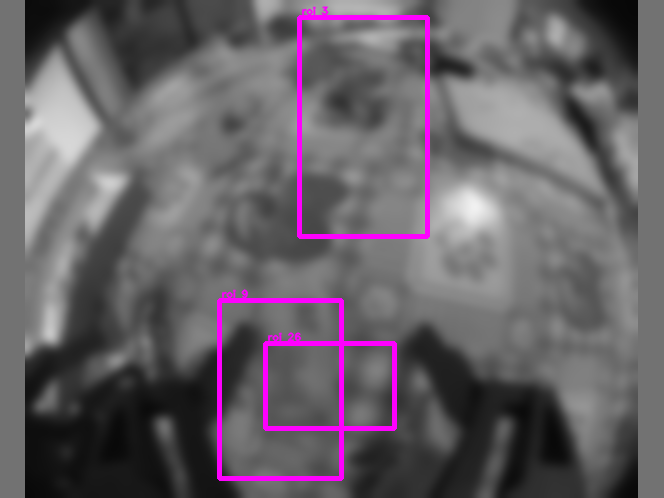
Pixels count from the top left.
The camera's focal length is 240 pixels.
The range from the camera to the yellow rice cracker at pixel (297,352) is 0.10 meters.
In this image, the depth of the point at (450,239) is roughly 0.14 meters.
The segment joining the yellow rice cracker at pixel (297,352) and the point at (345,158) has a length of 0.14 meters.
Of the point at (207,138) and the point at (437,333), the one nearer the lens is the point at (437,333).
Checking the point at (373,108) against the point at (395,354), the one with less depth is the point at (395,354).
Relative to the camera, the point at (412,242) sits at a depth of 0.14 meters.
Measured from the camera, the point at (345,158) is 0.17 meters away.
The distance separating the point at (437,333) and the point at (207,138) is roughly 0.25 meters.
